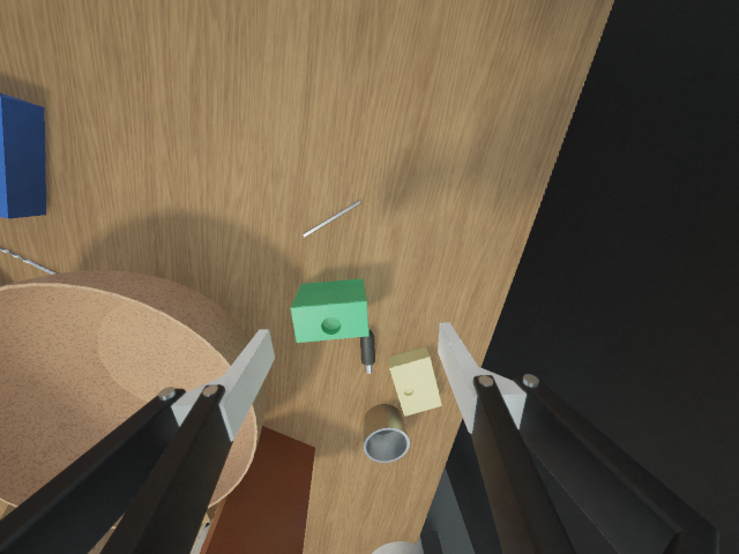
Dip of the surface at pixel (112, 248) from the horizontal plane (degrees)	0
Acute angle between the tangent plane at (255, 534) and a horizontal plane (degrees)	90
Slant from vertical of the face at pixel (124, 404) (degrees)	50
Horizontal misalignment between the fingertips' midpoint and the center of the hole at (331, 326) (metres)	0.046
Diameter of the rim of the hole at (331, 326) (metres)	0.017
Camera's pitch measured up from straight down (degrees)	19
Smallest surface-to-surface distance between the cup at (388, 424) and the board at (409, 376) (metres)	0.006
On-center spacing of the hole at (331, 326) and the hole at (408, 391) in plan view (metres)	0.136
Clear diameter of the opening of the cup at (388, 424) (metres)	0.047
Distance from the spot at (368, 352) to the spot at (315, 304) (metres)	0.098
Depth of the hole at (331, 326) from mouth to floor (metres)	0.009
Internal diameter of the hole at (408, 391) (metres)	0.012
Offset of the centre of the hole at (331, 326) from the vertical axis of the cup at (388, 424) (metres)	0.176
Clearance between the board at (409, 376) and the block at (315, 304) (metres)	0.069
